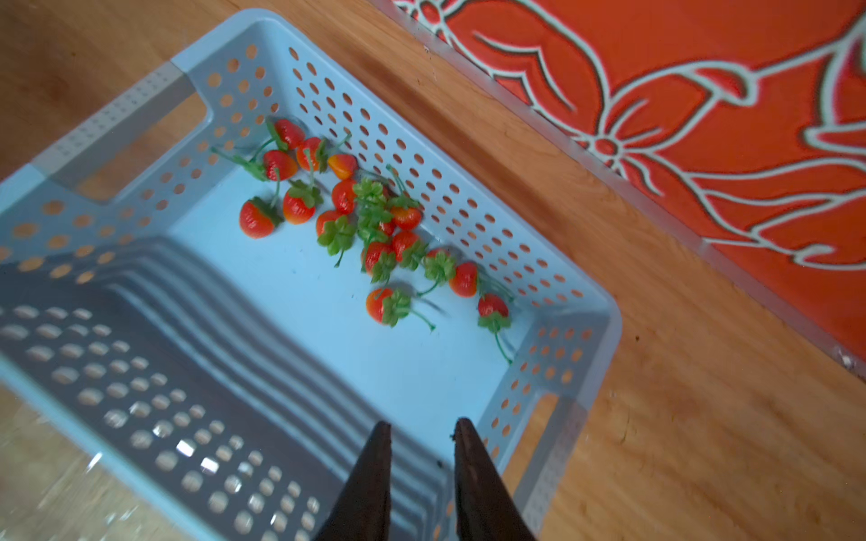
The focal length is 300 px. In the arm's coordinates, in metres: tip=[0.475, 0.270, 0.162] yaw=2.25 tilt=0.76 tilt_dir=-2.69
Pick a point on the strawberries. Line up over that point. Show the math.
Strawberries: at (370, 220)
Where the gripper would land: (386, 388)
Offset right in the picture: about -0.020 m
Offset up in the picture: about 0.117 m
Picture right, in the arm's axes = (cos(yaw), sin(yaw)) = (cos(2.25), sin(2.25)) = (-0.628, 0.778)
Picture up, in the arm's axes = (-sin(yaw), cos(yaw)) = (-0.778, -0.628)
Move = offset right * picture right + offset up * picture up = -0.020 * (-0.628, 0.778) + 0.117 * (-0.778, -0.628) = (-0.078, -0.089) m
Goal = tip + move = (0.475, 0.270) + (-0.078, -0.089) = (0.397, 0.181) m
Length of the move = sqrt((-0.078)^2 + (-0.089)^2) = 0.118 m
Lined up to begin with (within 0.02 m)? 0.118 >= 0.02, so no
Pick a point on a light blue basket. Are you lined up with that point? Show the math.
Light blue basket: at (609, 316)
Where the gripper would land: (386, 388)
Offset right in the picture: about 0.135 m
Offset up in the picture: about 0.046 m
Picture right, in the arm's axes = (cos(yaw), sin(yaw)) = (cos(2.25), sin(2.25)) = (-0.628, 0.778)
Picture up, in the arm's axes = (-sin(yaw), cos(yaw)) = (-0.778, -0.628)
Move = offset right * picture right + offset up * picture up = 0.135 * (-0.628, 0.778) + 0.046 * (-0.778, -0.628) = (-0.121, 0.076) m
Goal = tip + move = (0.475, 0.270) + (-0.121, 0.076) = (0.354, 0.346) m
Length of the move = sqrt((-0.121)^2 + 0.076^2) = 0.143 m
Lined up (within 0.02 m)? 0.143 >= 0.02, so no
